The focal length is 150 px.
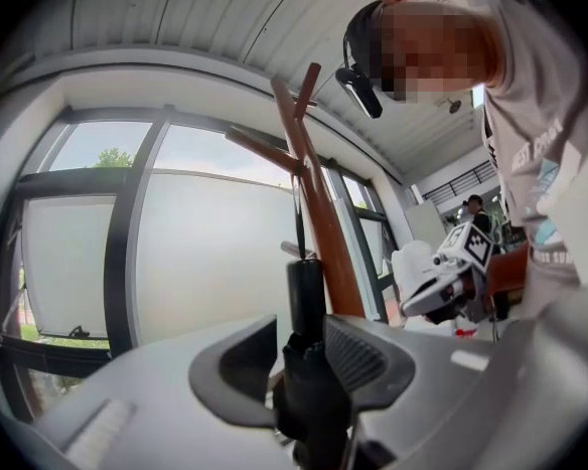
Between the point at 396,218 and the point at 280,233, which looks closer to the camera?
the point at 280,233

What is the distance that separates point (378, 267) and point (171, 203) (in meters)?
2.18

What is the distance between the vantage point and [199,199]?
74.6cm

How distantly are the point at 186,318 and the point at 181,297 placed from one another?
0.315 feet

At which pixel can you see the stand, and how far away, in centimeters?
(325, 240), 14.1 centimeters

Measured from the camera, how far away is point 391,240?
6.275 feet

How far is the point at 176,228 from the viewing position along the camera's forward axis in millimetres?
636

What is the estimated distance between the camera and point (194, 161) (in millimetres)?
828

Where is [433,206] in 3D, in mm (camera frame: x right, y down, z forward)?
(1736, -371, 1483)

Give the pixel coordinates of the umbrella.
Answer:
(304, 380)

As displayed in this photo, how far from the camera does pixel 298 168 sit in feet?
0.53

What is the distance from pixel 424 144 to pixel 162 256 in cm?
346.5

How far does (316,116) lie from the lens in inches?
47.43

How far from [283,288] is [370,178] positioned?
2.19m

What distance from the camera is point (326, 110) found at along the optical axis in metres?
1.23

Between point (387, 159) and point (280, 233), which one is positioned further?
point (387, 159)

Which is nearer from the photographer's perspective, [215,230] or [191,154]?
[215,230]

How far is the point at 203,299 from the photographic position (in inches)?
23.74

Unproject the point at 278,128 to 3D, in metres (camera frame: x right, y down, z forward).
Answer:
(-0.138, -0.929, 1.170)
